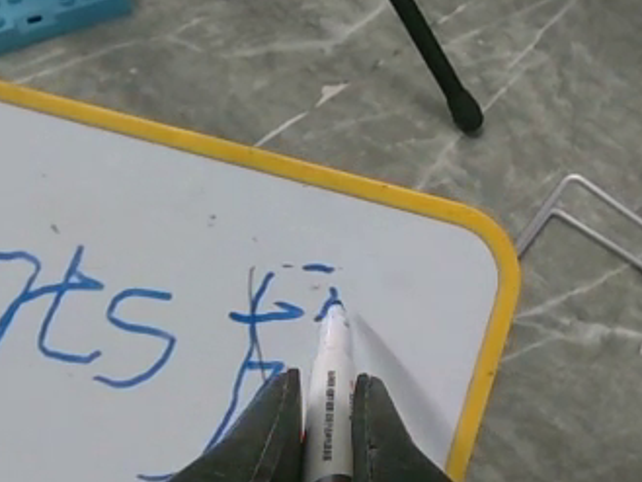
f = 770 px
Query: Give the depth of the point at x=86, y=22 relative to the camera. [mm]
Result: Around 553 mm
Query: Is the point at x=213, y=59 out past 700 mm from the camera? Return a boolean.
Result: False
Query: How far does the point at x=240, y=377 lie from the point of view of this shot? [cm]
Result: Around 22.9 cm
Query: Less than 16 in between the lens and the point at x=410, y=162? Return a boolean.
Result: False
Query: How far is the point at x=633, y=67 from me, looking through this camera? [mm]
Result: Around 533 mm
